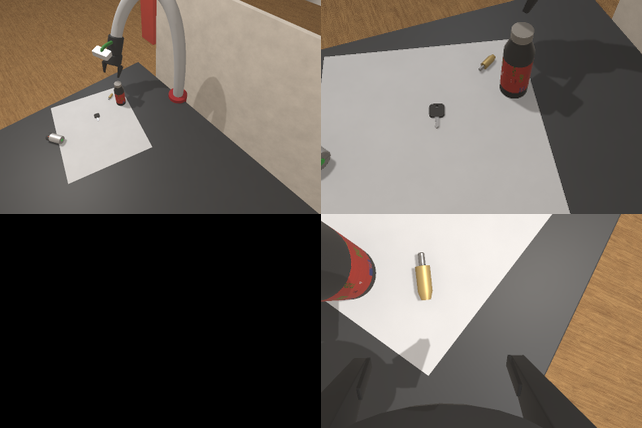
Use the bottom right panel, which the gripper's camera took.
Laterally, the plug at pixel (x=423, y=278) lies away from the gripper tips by 1.2cm to the left.
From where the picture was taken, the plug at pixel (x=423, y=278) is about 21.6cm away.
